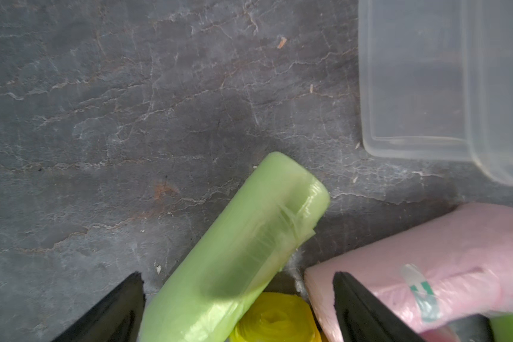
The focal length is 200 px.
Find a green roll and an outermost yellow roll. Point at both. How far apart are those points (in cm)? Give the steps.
Green roll: pixel (267, 220), depth ≈ 11.2 cm
Outermost yellow roll: pixel (275, 330), depth ≈ 12.3 cm
Gap across the image ≈ 6.6 cm
Depth gap = 12.3 − 11.2 = 1.1 cm
Distance = √(gap across the image² + depth gap²) = √(6.6² + 1.1²) = 6.7 cm
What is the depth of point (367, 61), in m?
0.15
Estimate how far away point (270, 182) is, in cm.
11.6
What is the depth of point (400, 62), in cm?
15.0
